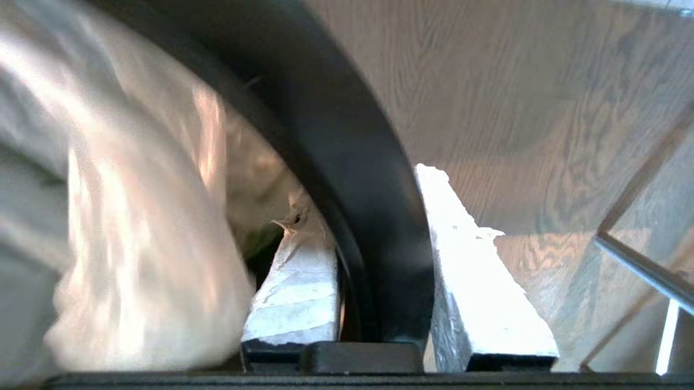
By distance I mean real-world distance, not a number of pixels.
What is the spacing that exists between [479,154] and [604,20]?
9.85 inches

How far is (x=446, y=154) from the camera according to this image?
1.679 feet

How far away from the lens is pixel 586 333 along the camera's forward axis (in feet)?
2.731

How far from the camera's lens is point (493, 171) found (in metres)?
0.547

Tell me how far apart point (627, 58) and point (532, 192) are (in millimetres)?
240

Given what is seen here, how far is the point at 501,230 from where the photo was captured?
593 millimetres

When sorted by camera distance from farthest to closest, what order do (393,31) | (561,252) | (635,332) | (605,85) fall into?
(635,332) > (561,252) > (605,85) > (393,31)

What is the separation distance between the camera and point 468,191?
0.552m

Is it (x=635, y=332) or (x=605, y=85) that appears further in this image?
(x=635, y=332)

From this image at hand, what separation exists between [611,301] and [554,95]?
0.566 m

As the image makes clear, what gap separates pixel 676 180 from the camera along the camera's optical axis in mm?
667

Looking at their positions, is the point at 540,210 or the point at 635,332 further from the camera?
the point at 635,332

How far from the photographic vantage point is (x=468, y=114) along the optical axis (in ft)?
1.619

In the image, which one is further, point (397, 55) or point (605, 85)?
point (605, 85)

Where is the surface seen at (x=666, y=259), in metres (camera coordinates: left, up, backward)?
(-0.707, -0.141, -0.771)

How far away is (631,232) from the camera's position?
70.1cm

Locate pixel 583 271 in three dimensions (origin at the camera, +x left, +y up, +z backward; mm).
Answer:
(-486, -156, -719)

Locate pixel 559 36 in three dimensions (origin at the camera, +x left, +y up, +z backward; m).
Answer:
(-0.291, 0.223, -0.480)

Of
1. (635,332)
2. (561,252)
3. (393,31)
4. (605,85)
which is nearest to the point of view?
(393,31)

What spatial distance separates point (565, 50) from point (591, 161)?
20.9 centimetres

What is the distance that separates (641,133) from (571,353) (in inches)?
22.27

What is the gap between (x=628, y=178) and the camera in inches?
24.84

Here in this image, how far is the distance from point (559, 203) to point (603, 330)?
1.516 feet
